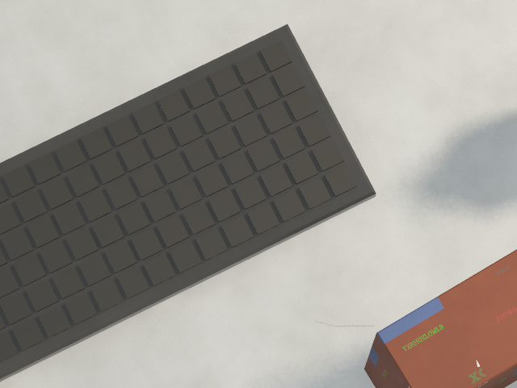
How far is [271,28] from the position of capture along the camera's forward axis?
1.522m

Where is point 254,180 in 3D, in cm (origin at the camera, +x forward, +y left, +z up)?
(148.3, 0.2, 0.9)

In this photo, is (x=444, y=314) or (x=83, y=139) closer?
(x=444, y=314)

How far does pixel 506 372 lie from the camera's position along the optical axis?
1326 millimetres

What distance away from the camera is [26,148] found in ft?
4.938

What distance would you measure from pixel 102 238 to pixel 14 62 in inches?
5.51

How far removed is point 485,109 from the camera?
1510 millimetres

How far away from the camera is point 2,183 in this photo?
1486 millimetres

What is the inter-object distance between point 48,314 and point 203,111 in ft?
0.553

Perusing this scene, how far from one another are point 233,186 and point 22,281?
0.152 metres

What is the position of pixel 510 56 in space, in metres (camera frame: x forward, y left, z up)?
(1.518, -0.170, 0.092)

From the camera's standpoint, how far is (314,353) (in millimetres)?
1476

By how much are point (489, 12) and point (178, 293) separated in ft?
0.933

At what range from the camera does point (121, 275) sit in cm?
147.0

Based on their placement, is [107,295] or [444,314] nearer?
[444,314]

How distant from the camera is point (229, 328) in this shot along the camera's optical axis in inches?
58.26
